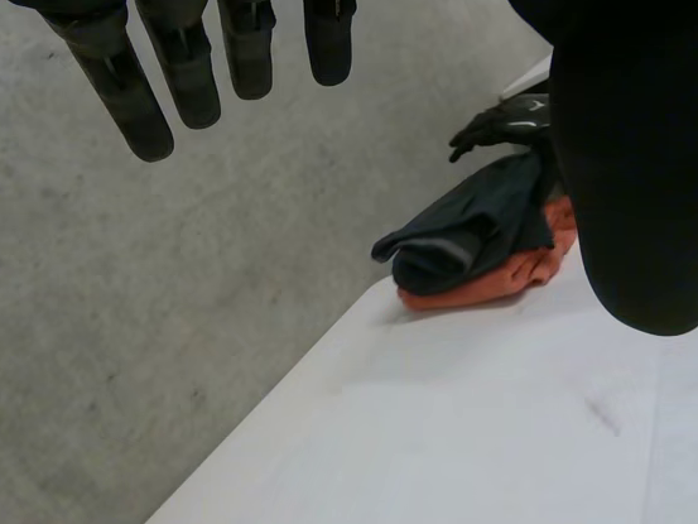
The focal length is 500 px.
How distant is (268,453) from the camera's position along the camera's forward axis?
58.6cm

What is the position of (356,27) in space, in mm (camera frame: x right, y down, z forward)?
(18, -558, 1171)

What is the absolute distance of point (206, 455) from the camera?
0.68 m

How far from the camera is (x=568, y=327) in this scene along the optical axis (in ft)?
1.61

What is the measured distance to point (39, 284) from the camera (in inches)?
22.81

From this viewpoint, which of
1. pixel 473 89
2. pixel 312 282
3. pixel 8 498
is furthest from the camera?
pixel 473 89

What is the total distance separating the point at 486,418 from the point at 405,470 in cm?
8.3

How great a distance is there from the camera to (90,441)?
580mm

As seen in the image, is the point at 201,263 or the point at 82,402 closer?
the point at 82,402

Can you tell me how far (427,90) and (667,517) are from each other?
1.22 meters

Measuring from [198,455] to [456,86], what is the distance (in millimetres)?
1232

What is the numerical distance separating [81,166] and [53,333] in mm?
223

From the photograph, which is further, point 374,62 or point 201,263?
point 374,62

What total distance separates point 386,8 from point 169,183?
86.6cm

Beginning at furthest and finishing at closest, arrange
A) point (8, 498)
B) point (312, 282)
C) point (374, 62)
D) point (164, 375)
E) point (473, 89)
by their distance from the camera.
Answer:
point (473, 89) → point (374, 62) → point (312, 282) → point (164, 375) → point (8, 498)

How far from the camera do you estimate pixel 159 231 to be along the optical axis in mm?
702

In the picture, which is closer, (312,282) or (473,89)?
(312,282)

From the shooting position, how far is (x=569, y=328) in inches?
19.23

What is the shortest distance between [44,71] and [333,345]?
561 millimetres

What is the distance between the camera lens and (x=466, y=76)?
1.53m

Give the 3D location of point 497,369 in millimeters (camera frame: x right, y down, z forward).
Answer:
(147, 106, 490)

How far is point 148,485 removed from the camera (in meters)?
0.61

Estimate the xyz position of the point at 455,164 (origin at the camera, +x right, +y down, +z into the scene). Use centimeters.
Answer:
(28.8, -26.5, 135.1)
